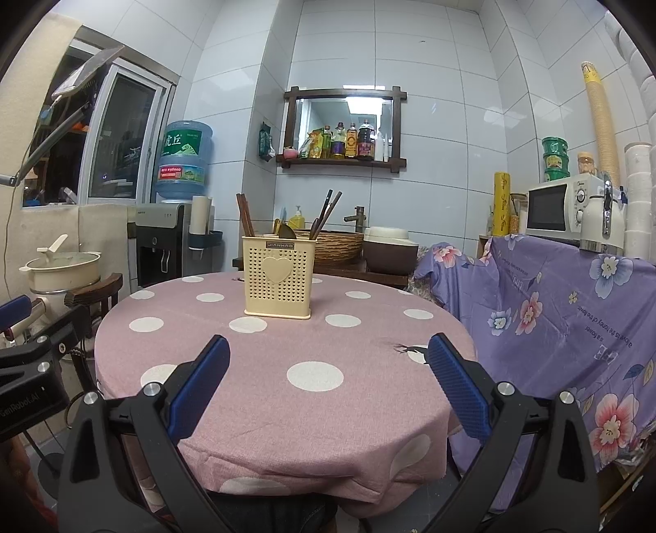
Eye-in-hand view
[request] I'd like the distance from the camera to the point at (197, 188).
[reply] about 106 cm
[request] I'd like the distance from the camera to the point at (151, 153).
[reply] about 102 cm
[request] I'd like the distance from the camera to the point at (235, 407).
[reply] about 22 cm
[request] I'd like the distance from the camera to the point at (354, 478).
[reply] about 17 cm
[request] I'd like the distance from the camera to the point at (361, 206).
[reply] about 136 cm
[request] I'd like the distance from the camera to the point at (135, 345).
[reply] about 29 cm
